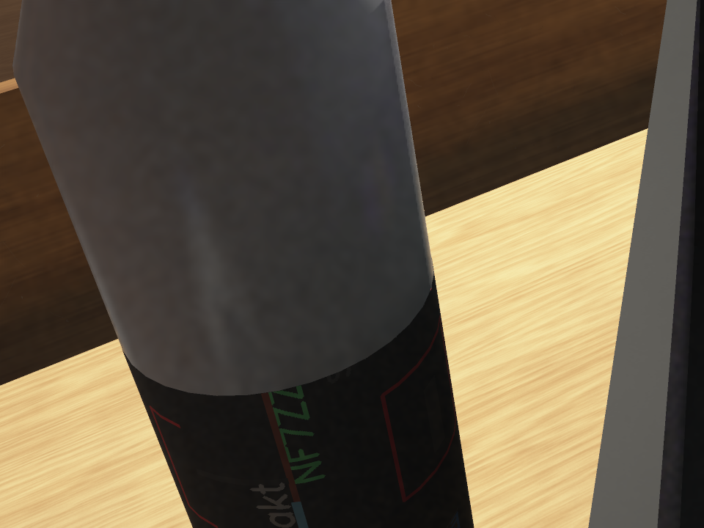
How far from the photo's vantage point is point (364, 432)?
9.09 inches

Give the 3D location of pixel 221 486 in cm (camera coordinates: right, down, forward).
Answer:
(-3.4, 5.8, 23.9)

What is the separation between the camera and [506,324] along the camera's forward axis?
47.6cm

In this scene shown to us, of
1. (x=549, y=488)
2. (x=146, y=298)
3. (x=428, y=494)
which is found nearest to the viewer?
(x=146, y=298)

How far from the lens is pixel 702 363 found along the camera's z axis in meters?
0.42

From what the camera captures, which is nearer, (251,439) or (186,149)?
(186,149)

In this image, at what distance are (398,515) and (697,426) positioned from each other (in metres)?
0.19

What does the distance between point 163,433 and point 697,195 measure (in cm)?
34.1

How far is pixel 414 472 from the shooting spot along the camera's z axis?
248 millimetres

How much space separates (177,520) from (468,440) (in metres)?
0.13

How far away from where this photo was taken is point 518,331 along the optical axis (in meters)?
0.47

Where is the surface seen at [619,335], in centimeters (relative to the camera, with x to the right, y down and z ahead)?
(5.5, 1.5, 18.9)

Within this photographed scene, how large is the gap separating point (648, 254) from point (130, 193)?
11.7cm

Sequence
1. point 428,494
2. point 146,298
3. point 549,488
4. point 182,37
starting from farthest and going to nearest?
1. point 549,488
2. point 428,494
3. point 146,298
4. point 182,37

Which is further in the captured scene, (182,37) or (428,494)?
(428,494)

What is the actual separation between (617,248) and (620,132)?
0.21 metres

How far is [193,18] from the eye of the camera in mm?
175

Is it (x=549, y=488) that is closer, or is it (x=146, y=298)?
(x=146, y=298)

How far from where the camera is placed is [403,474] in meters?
0.24

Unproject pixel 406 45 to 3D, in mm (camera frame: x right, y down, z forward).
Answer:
(35, -141, 592)

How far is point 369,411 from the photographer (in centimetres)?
22.9

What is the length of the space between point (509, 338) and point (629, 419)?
29.8 centimetres

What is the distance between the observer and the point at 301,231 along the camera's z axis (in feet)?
0.65
